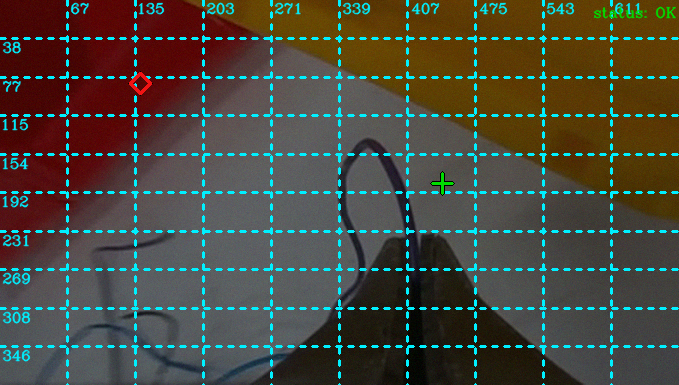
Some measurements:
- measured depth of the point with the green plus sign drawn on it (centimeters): 23.3
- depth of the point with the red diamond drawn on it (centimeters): 27.1
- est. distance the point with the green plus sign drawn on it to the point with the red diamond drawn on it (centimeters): 11.5
